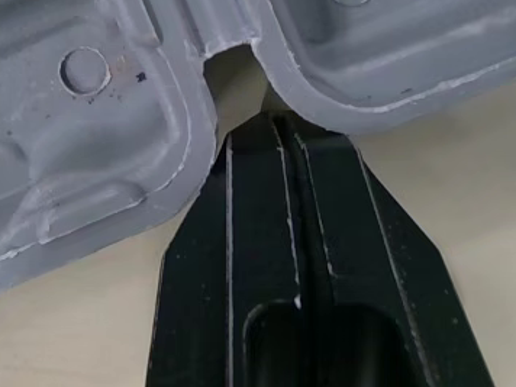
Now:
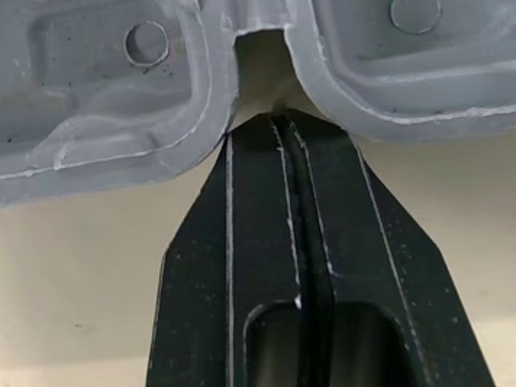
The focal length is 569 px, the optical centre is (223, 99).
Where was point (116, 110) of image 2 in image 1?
moved
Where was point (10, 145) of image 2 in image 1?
moved
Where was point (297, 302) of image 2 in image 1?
on the gripper
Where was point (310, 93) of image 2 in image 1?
moved
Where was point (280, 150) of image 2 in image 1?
on the gripper
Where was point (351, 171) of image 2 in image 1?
on the gripper
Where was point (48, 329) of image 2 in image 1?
out of view
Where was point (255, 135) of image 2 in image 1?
on the gripper
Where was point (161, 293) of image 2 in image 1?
on the gripper
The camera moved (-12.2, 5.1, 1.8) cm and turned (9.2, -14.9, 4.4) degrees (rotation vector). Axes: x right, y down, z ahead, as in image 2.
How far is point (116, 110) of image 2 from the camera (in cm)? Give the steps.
Match in image 1: it moved, so can't triangulate
Depth by eye ≈ 9.6 cm
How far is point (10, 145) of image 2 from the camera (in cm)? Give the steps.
Match in image 1: it moved, so can't triangulate
Depth by eye ≈ 10.2 cm
